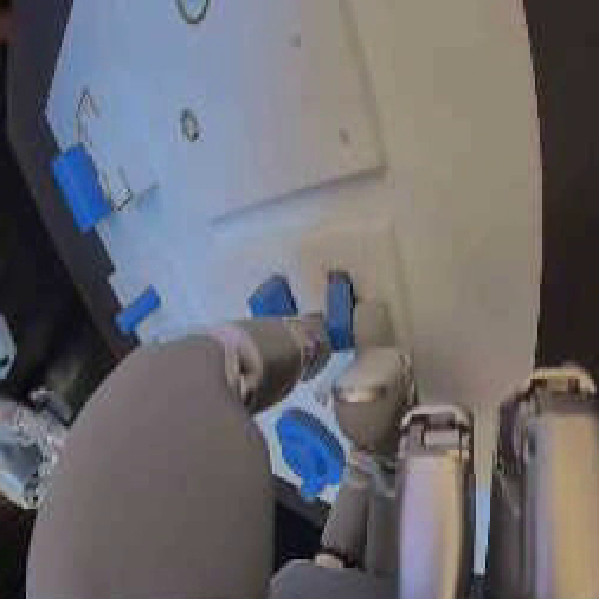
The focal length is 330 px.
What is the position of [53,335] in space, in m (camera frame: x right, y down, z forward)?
(-0.514, 0.035, 0.551)

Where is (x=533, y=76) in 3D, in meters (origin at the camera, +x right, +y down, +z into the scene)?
(0.065, -0.054, 0.071)

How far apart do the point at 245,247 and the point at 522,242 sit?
13.0 cm

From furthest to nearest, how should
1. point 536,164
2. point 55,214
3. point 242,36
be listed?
point 55,214 → point 242,36 → point 536,164

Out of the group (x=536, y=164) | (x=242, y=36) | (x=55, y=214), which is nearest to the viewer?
(x=536, y=164)

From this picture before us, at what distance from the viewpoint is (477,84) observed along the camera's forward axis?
0.080m

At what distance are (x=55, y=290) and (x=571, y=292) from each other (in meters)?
0.742

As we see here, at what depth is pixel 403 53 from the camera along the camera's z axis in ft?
0.291

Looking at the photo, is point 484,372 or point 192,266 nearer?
point 484,372

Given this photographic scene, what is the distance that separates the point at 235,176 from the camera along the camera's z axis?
0.147m

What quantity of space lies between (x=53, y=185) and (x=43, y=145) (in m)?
0.055

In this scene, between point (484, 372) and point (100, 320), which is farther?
point (100, 320)

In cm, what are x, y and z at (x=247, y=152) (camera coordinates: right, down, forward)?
(-2.2, -5.2, 13.6)

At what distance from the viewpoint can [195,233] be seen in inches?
7.75

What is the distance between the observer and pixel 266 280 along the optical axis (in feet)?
0.558

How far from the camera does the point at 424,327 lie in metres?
0.127

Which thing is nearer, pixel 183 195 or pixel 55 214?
pixel 183 195

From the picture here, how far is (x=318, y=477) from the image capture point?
21.8 cm

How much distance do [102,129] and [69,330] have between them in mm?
550

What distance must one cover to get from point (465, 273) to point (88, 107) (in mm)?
235

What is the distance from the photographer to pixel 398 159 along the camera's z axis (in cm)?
10.5

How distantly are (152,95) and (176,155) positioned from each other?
0.031 m

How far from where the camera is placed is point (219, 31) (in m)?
0.115
